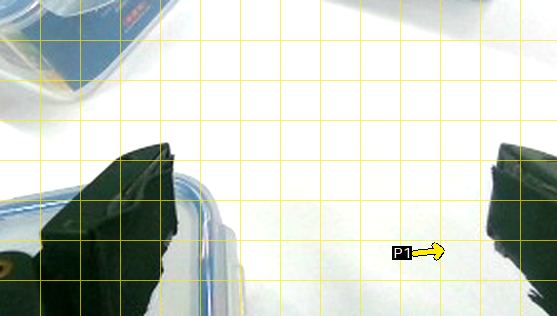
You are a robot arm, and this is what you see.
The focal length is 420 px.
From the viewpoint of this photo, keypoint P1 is 165 millimetres away.
